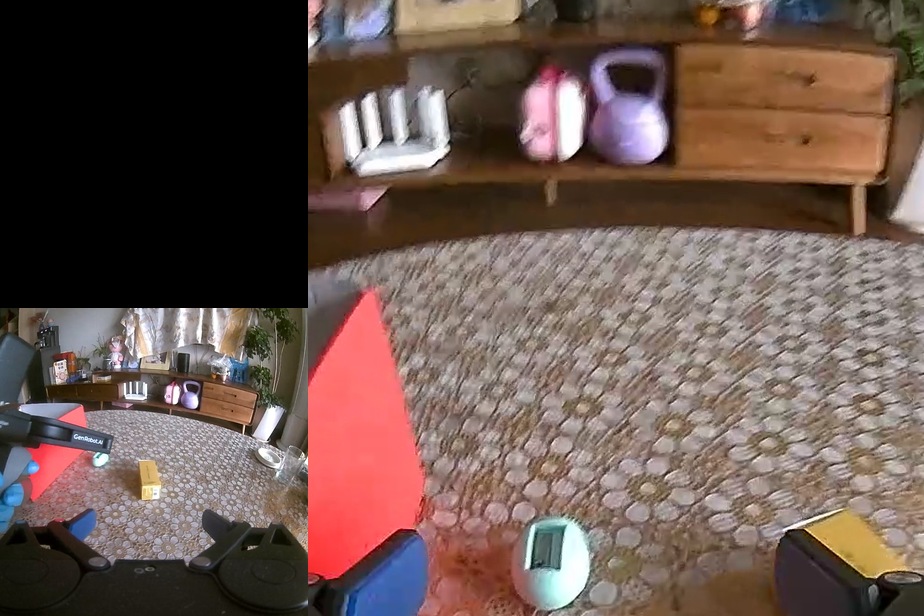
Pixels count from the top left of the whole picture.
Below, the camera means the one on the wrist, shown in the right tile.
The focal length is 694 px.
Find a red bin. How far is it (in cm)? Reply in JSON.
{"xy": [334, 444], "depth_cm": 21.4}
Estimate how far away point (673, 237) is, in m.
0.512
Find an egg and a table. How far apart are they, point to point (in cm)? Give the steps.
Egg: pixel (553, 562), depth ~ 25.4 cm
Table: pixel (796, 389), depth ~ 36.2 cm
Gap across the image ~ 13.8 cm
Depth gap = 36.2 - 25.4 = 10.8 cm
Total distance = sqrt(gap across the image**2 + depth gap**2) = sqrt(13.8**2 + 10.8**2) = 17.5 cm
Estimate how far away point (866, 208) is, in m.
1.682
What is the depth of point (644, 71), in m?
1.479
